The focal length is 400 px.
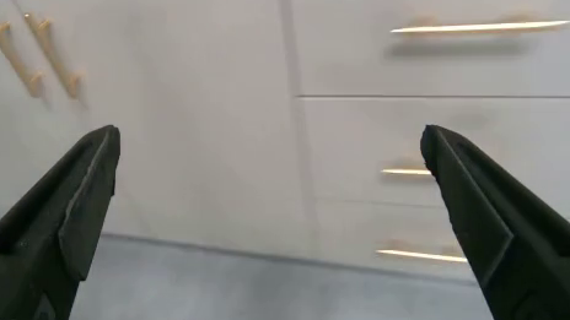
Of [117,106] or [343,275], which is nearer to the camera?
[117,106]

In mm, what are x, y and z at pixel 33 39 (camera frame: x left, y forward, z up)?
(390, 584, 187)

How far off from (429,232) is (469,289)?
0.27 metres

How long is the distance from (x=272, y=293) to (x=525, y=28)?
28.68 inches

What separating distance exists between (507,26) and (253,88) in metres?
0.32

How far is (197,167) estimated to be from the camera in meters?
0.73

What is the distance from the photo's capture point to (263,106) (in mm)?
603

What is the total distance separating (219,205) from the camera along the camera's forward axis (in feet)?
2.63

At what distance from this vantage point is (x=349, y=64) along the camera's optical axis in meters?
0.53

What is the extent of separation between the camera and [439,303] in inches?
35.33

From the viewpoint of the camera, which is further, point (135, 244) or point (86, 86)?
point (135, 244)

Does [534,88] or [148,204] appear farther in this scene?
[148,204]

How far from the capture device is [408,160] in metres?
0.62

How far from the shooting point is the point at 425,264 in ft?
2.62

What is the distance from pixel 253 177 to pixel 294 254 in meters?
0.24

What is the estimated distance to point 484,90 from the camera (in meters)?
0.53

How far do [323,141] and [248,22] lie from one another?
0.22m

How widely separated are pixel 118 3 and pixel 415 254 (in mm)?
646

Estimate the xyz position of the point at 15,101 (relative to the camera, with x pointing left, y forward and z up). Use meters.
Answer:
(0.495, 0.691, 0.108)

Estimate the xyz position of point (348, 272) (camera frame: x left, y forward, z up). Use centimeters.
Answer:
(-14.2, 96.0, -26.0)

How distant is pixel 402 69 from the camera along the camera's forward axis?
0.52 m
